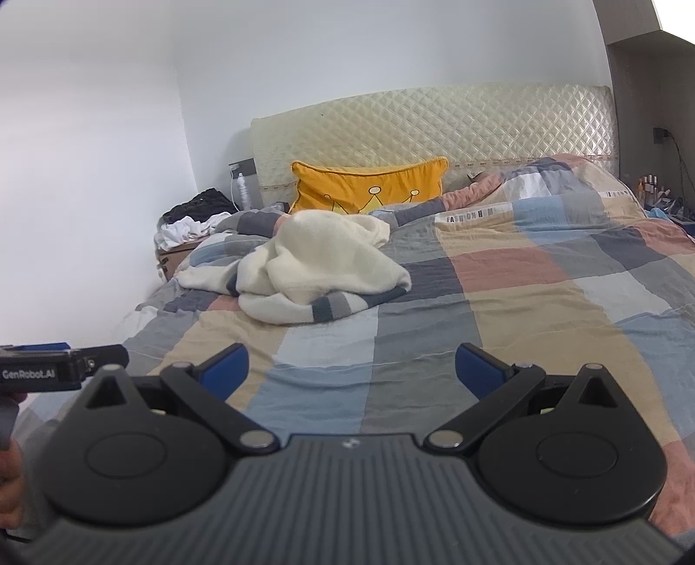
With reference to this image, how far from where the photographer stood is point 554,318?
0.440 meters

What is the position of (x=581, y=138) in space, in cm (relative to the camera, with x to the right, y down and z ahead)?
(104.9, -60.2, 110.1)

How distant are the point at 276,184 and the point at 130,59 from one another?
1103 millimetres

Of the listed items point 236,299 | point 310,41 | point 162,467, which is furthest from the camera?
point 310,41

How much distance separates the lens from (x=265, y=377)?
0.460 metres

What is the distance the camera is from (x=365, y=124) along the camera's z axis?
1.318 metres

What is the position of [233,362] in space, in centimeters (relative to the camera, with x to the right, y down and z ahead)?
(-4.4, 3.4, 11.1)

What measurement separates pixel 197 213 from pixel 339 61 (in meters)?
1.039

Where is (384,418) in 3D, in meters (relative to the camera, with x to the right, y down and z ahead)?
(0.038, 0.176, 0.354)

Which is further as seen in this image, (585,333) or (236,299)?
(236,299)

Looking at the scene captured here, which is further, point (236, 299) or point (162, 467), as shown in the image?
point (236, 299)

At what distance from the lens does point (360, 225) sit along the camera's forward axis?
3.047ft

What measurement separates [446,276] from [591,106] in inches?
49.51

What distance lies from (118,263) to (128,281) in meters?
0.103

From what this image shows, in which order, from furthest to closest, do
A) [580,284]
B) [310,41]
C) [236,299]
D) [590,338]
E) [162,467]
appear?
1. [310,41]
2. [236,299]
3. [580,284]
4. [590,338]
5. [162,467]

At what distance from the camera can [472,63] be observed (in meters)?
1.205

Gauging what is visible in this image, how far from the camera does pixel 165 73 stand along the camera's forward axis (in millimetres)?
1377

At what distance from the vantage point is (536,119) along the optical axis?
1.130 meters

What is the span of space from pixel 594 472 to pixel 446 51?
1634mm

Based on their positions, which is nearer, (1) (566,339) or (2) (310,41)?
(1) (566,339)

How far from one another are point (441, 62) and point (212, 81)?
1226mm

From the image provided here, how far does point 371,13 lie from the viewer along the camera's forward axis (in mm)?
1196

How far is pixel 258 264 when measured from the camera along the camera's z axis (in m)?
0.787
